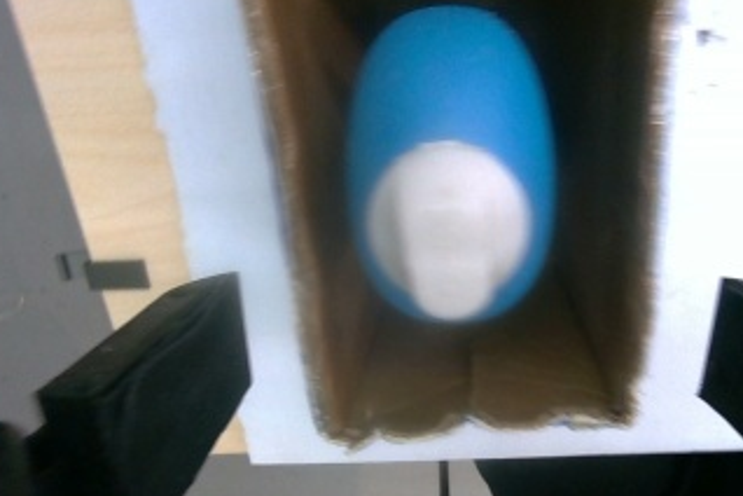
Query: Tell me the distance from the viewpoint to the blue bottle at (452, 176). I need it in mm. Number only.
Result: 96
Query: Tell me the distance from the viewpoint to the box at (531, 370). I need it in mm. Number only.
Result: 171
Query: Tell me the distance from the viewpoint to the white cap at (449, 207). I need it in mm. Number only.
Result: 95
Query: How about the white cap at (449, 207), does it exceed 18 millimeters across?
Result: yes
